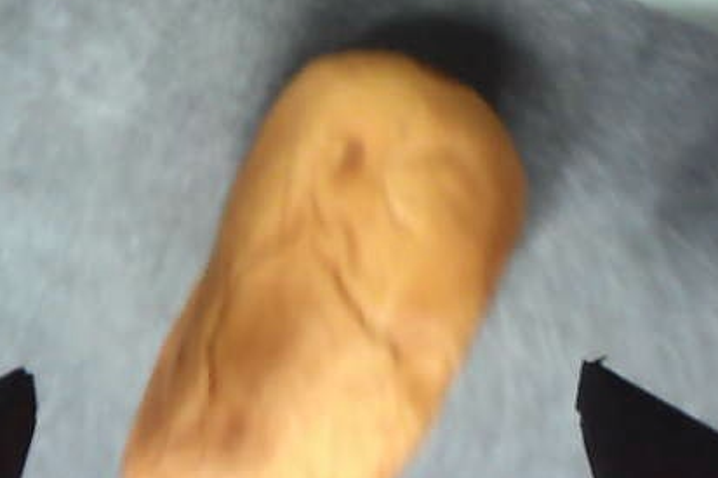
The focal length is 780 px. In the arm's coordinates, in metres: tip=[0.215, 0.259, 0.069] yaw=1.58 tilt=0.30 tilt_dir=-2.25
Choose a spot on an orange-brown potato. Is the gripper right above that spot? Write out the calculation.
Orange-brown potato: pixel (331, 298)
Where the gripper would land: (312, 392)
Error right in the picture ≈ 0.003 m
Error up in the picture ≈ 0.017 m
Picture right, in the arm's axes = (cos(yaw), sin(yaw)) = (cos(1.58), sin(1.58)) = (-0.009, 1.000)
Picture up, in the arm's axes = (-sin(yaw), cos(yaw)) = (-1.000, -0.009)
Move = error right · picture right + error up · picture up = 0.003 · (-0.009, 1.000) + 0.017 · (-1.000, -0.009) = (-0.017, 0.003) m
Goal = tip + move = (0.215, 0.259) + (-0.017, 0.003) = (0.198, 0.262) m
Distance to move = √((-0.017)² + 0.003²) = 0.017 m
Lined up (within 0.02 m)? 0.017 < 0.02, so yes
